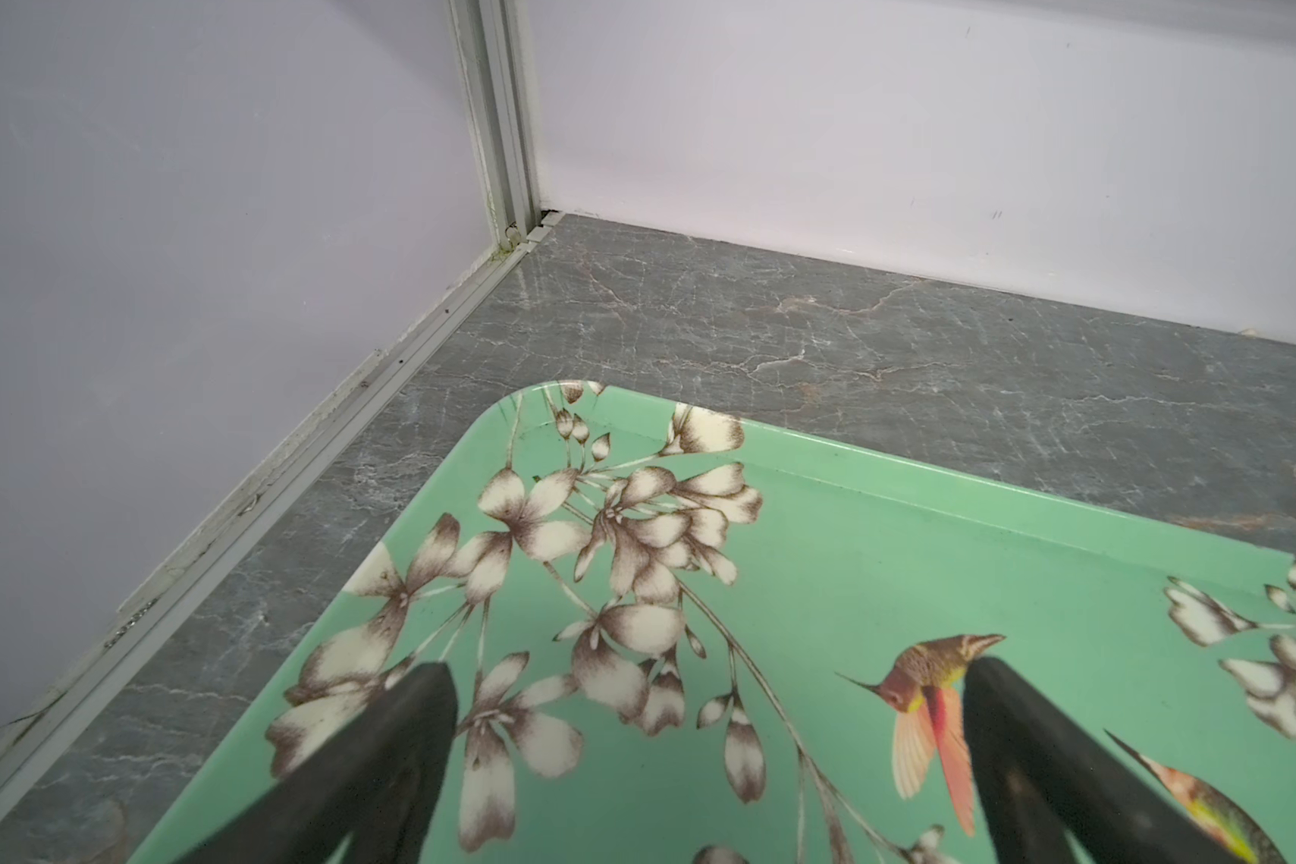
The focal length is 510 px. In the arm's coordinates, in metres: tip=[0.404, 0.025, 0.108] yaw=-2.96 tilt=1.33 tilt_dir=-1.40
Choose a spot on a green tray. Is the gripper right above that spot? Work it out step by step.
Green tray: pixel (676, 736)
Going straight down, the gripper lands at: (673, 831)
Gap right in the image ≈ 0.000 m
Gap up in the image ≈ 0.023 m
Image right, in the arm's axes = (cos(yaw), sin(yaw)) = (cos(-2.96), sin(-2.96)) = (-0.984, -0.181)
Image up, in the arm's axes = (-sin(yaw), cos(yaw)) = (0.181, -0.984)
Move = gap right × image right + gap up × image up = 0.000 × (-0.984, -0.181) + 0.023 × (0.181, -0.984) = (0.004, -0.023) m
Goal = tip + move = (0.404, 0.025) + (0.004, -0.023) = (0.408, 0.002) m
Length of the move = √(0.004² + (-0.023)²) = 0.023 m
Lined up (within 0.02 m)? 0.023 ≥ 0.02, so no
